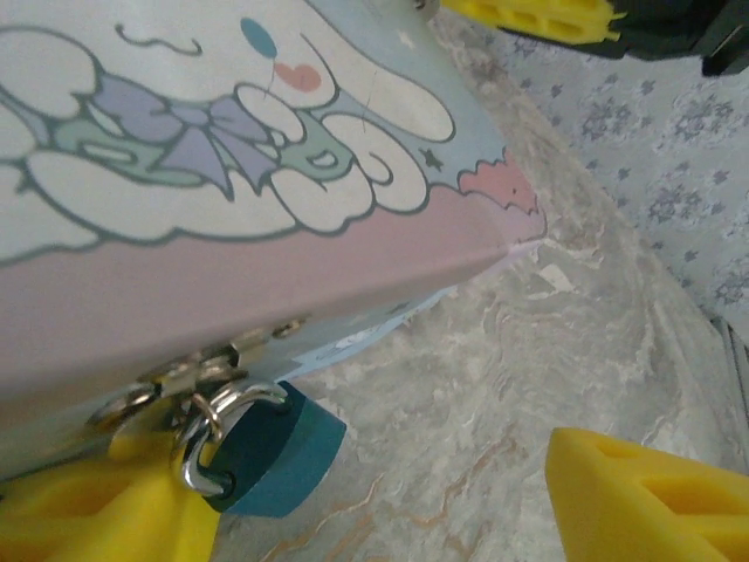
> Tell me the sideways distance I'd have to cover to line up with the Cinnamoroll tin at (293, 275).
Left 1.1 cm
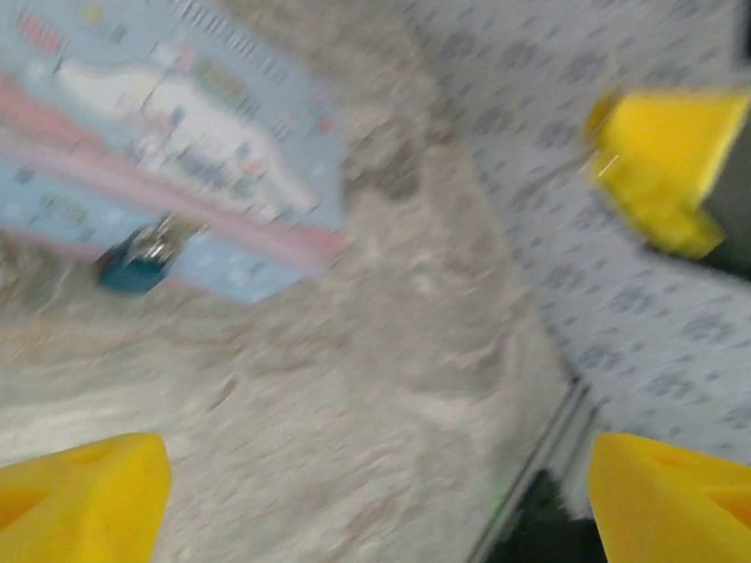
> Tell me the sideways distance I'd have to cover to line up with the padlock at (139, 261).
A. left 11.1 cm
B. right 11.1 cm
A. left 11.1 cm
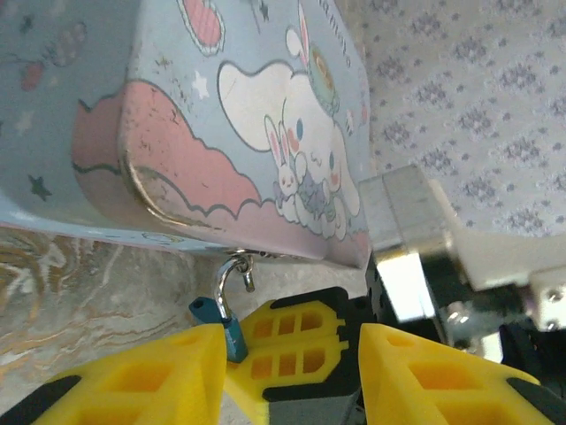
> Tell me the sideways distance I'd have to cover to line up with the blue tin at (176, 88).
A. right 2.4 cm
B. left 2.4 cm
B. left 2.4 cm
